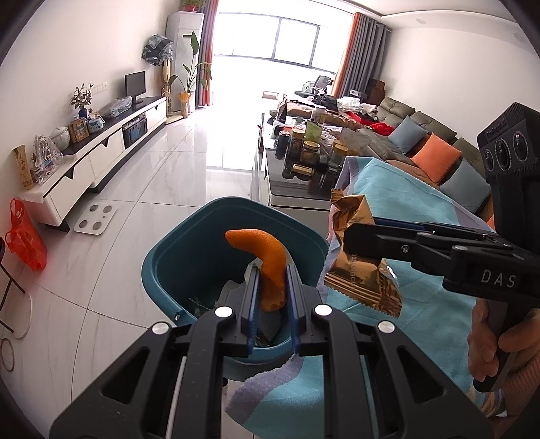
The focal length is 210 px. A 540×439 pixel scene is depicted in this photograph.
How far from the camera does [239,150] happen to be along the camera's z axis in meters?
1.96

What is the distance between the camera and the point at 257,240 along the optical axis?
0.12 metres

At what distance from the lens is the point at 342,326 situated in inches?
2.56

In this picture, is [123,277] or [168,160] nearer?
[123,277]

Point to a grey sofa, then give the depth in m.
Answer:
[435,127], 1.507 m

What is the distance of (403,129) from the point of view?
173.8 centimetres

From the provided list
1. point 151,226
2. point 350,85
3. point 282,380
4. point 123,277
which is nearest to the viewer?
point 282,380

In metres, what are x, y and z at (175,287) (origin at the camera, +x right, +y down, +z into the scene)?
(-0.145, 0.105, 0.272)

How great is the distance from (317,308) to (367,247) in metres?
0.05

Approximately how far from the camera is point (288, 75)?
12.429 feet

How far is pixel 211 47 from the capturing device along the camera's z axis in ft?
7.59

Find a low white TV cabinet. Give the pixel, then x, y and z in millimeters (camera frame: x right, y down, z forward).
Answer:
(100, 151), at (-1287, -488, 1091)

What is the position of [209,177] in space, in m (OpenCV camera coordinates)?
(-0.487, -0.305, 1.529)

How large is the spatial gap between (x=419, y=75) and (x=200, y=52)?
3178 millimetres

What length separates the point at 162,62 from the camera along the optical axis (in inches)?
72.56

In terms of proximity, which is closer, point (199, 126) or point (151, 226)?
point (151, 226)

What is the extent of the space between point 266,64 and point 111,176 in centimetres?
393.4

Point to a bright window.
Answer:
(279,41)

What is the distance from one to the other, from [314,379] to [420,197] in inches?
14.17

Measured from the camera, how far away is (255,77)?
3767 millimetres
